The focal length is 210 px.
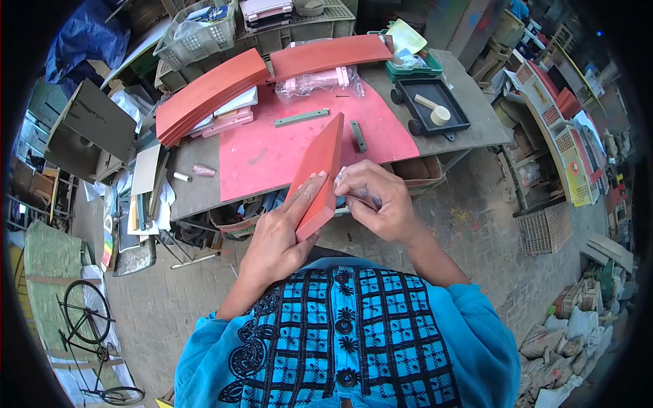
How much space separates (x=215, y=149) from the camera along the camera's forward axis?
617mm

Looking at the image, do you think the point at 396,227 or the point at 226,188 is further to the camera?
the point at 226,188

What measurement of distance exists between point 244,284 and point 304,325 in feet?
0.320

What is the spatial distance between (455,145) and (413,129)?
0.176 m

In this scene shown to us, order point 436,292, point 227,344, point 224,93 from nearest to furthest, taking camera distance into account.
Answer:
point 227,344 → point 436,292 → point 224,93

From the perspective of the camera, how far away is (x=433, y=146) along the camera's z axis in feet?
2.006

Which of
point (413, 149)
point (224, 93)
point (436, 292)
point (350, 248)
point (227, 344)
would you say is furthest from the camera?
point (350, 248)

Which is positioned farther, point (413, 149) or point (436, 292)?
point (413, 149)

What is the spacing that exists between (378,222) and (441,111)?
1.796 feet

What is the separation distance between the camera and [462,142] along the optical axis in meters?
0.620

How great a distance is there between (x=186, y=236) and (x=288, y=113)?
3.388 ft

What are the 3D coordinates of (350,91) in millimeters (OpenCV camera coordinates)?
(72, -405, 636)

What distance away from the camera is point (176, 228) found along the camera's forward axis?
1.179 meters

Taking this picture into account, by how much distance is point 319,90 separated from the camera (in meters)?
0.633

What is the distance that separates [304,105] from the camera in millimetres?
643

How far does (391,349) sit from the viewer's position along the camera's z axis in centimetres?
17.1

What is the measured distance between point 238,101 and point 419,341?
697mm

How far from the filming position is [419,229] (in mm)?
245

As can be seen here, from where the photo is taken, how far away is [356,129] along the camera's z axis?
0.606m

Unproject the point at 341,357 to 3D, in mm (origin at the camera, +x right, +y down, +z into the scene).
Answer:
(11, 142, 163)

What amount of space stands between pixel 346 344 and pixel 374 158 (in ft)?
1.709

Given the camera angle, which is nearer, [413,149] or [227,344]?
[227,344]

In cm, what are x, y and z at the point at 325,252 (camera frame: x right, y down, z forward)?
(-1.0, 12.9, 60.7)
